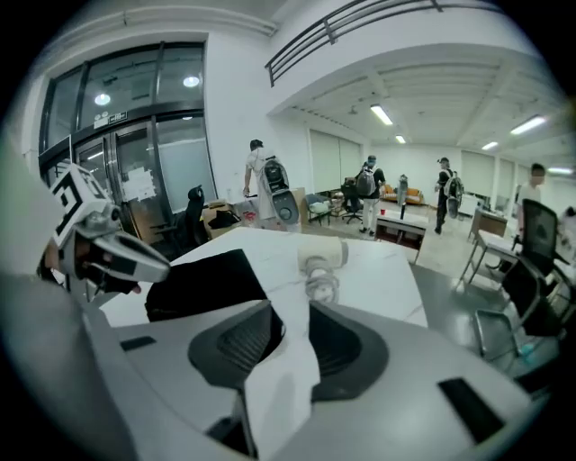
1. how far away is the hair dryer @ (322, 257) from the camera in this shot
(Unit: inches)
10.9 inches
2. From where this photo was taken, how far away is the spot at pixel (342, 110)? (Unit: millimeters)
2522 millimeters
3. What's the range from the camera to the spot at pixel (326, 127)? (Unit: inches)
129.9 inches
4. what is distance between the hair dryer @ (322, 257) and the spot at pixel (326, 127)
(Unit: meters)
4.460 meters
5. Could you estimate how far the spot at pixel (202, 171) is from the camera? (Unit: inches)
86.2 inches
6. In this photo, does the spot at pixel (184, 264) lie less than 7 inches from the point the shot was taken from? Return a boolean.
false
